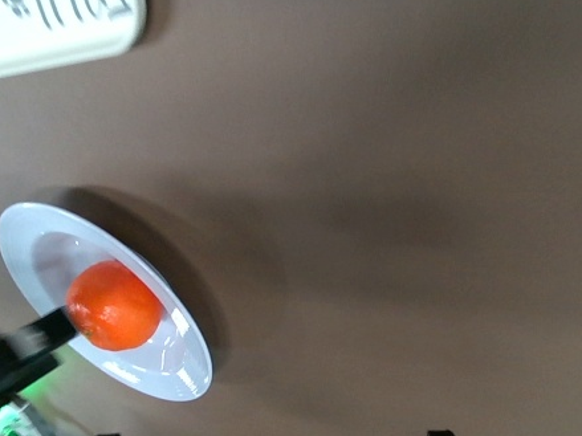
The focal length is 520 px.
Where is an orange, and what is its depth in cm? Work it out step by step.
Location: (112, 306)
Opposite edges: (79, 275), (145, 341)
Apparent span = √((145 − 79)² + (341 − 275)²) = 93 px
Physical span ≈ 7.2 cm
Depth = focal length × physical span / apparent span = 520 × 7.2 / 93 = 40.3 cm
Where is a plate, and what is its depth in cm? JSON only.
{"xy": [49, 244], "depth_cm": 42.4}
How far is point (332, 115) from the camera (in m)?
0.25
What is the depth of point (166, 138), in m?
0.32
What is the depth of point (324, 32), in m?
0.23
